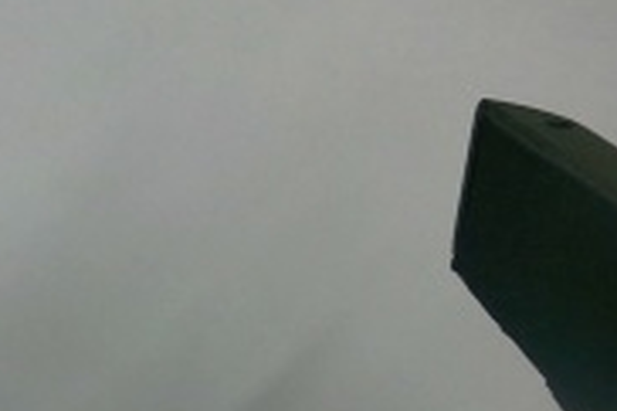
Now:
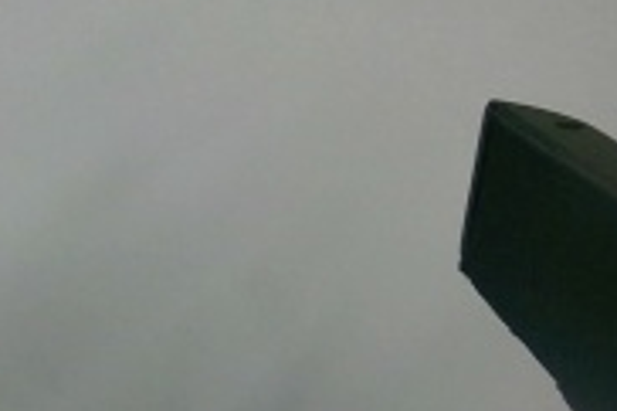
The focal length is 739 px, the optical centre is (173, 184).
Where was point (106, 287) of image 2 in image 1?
out of view
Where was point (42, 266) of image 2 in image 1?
out of view
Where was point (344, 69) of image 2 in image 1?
[322, 172]
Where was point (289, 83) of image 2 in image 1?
[260, 190]
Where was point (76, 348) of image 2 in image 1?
out of view
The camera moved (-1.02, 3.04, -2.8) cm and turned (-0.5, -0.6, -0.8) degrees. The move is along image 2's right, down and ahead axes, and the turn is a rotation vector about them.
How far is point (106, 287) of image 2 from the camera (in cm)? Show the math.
Match in image 1: out of view, so can't triangulate
Depth ≈ 18.1 cm
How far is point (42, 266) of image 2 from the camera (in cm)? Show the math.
Match in image 1: out of view, so can't triangulate
Depth ≈ 18.3 cm
